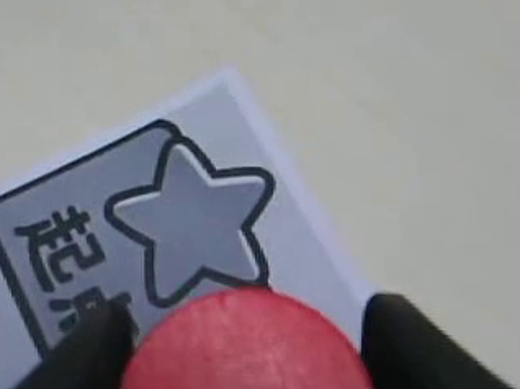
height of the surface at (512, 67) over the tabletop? 0 mm
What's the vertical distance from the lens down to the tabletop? 171 mm
